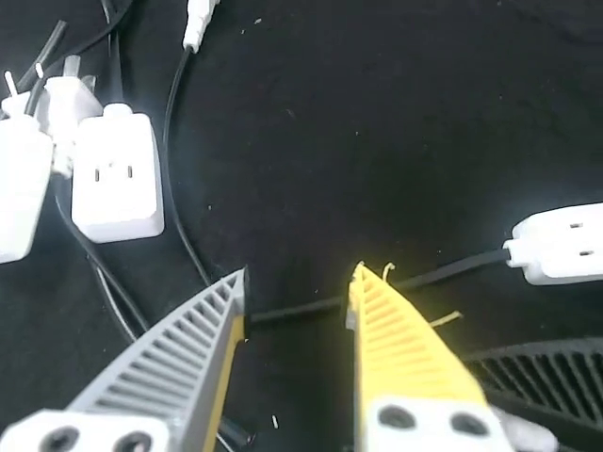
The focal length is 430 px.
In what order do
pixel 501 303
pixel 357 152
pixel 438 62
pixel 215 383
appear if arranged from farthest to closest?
pixel 438 62 → pixel 357 152 → pixel 501 303 → pixel 215 383

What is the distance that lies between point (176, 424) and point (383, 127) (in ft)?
0.58

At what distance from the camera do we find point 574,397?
99 mm

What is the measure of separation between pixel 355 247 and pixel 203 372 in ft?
0.36

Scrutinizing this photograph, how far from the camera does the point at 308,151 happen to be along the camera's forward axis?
0.21 metres

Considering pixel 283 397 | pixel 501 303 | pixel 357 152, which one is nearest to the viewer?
pixel 283 397

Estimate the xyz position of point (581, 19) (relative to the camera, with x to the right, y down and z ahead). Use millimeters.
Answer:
(181, -125, 264)

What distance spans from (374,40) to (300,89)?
57 mm

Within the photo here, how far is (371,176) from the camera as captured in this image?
203 millimetres

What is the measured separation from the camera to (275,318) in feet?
0.57

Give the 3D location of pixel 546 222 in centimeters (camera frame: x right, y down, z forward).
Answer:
(10.7, 0.1, 17.9)

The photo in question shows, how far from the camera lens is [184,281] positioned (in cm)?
17.6

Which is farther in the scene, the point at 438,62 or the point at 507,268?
the point at 438,62

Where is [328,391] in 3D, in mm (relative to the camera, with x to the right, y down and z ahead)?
(14, 65, 163)

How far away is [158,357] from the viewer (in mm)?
92

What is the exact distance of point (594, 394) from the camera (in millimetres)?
98

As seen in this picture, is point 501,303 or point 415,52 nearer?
point 501,303

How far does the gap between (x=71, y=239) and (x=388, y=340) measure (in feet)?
0.46

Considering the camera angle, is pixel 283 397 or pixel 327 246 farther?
pixel 327 246

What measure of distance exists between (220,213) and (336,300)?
0.06 metres

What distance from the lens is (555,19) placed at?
0.26 m

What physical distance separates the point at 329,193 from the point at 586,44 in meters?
0.19

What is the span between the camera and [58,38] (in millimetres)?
216
